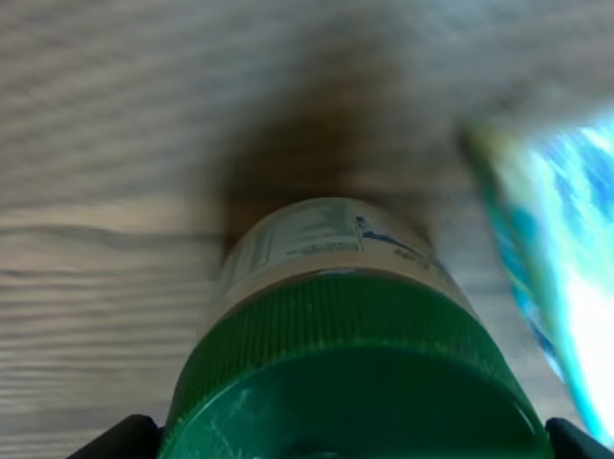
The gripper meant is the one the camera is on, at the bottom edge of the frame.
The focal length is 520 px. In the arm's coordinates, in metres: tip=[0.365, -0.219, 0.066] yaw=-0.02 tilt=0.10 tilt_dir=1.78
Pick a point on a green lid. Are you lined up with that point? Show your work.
Green lid: at (357, 440)
Going straight down, the gripper lands at: (334, 447)
Gap right in the picture ~ 0.004 m
Gap up in the picture ~ 0.014 m
Picture right, in the arm's axes = (cos(yaw), sin(yaw)) = (cos(-0.02), sin(-0.02)) = (1.000, -0.020)
Picture up, in the arm's axes = (-sin(yaw), cos(yaw)) = (0.020, 1.000)
Move = gap right * picture right + gap up * picture up = 0.004 * (1.000, -0.020) + 0.014 * (0.020, 1.000) = (0.004, 0.014) m
Target = tip + move = (0.365, -0.219) + (0.004, 0.014) = (0.369, -0.205) m
Length of the move = sqrt(0.004**2 + 0.014**2) = 0.015 m
Lined up (within 0.02 m)? 0.015 < 0.02, so yes
